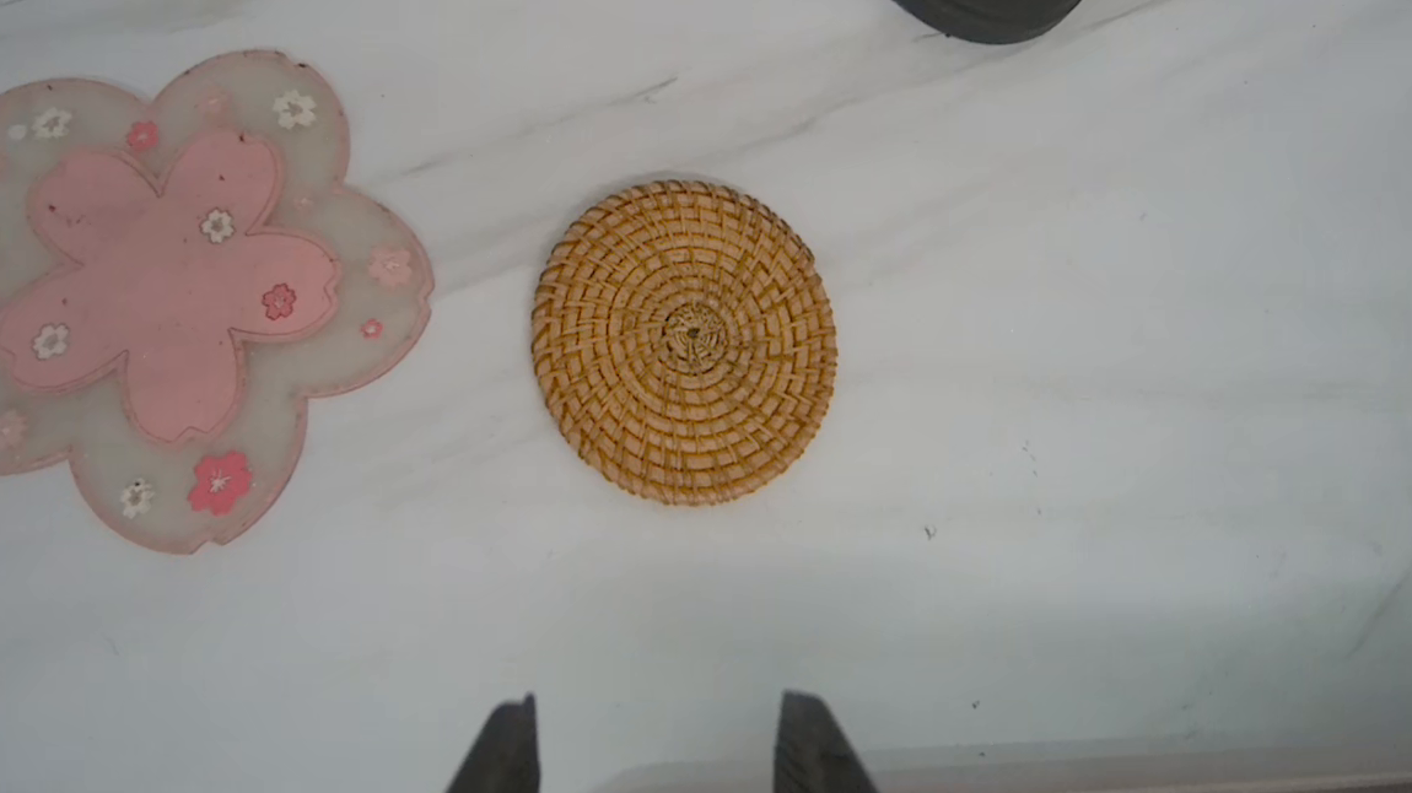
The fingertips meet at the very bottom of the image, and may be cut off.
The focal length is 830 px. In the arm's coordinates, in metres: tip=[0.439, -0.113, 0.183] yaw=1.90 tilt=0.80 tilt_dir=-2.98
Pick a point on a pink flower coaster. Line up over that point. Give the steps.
Pink flower coaster: pixel (178, 286)
Where the gripper would land: (559, 643)
Error right in the picture ≈ -0.125 m
Error up in the picture ≈ 0.102 m
Picture right, in the arm's axes = (cos(yaw), sin(yaw)) = (cos(1.90), sin(1.90)) = (-0.323, 0.946)
Picture up, in the arm's axes = (-sin(yaw), cos(yaw)) = (-0.946, -0.323)
Move = error right × picture right + error up × picture up = -0.125 × (-0.323, 0.946) + 0.102 × (-0.946, -0.323) = (-0.056, -0.151) m
Goal = tip + move = (0.439, -0.113) + (-0.056, -0.151) = (0.383, -0.264) m
Distance to move = √((-0.056)² + (-0.151)²) = 0.161 m
Lined up already (within 0.02 m)? 0.161 ≥ 0.02, so no
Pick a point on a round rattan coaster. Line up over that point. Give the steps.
Round rattan coaster: pixel (686, 338)
Where the gripper would land: (559, 643)
Error right in the picture ≈ 0.040 m
Error up in the picture ≈ 0.091 m
Picture right, in the arm's axes = (cos(yaw), sin(yaw)) = (cos(1.90), sin(1.90)) = (-0.323, 0.946)
Picture up, in the arm's axes = (-sin(yaw), cos(yaw)) = (-0.946, -0.323)
Move = error right × picture right + error up × picture up = 0.040 × (-0.323, 0.946) + 0.091 × (-0.946, -0.323) = (-0.099, 0.008) m
Goal = tip + move = (0.439, -0.113) + (-0.099, 0.008) = (0.340, -0.105) m
Distance to move = √((-0.099)² + 0.008²) = 0.099 m
Lined up already (within 0.02 m)? 0.099 ≥ 0.02, so no
